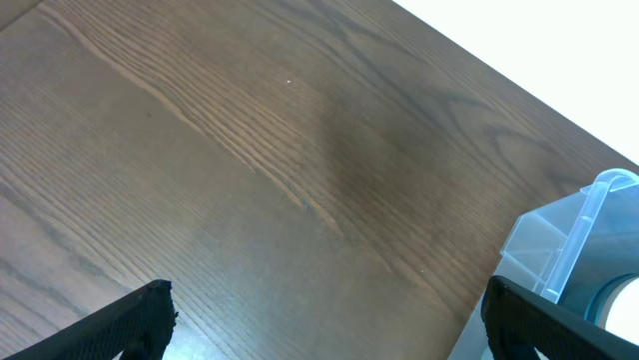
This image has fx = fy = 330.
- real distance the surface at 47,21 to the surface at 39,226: 27.7 centimetres
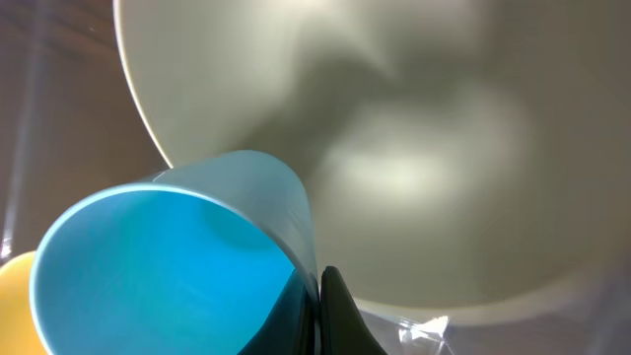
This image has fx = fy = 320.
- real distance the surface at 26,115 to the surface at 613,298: 43.7 centimetres
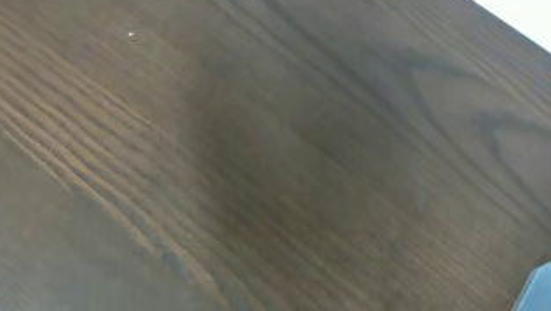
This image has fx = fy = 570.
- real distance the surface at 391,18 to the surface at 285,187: 18.5 centimetres
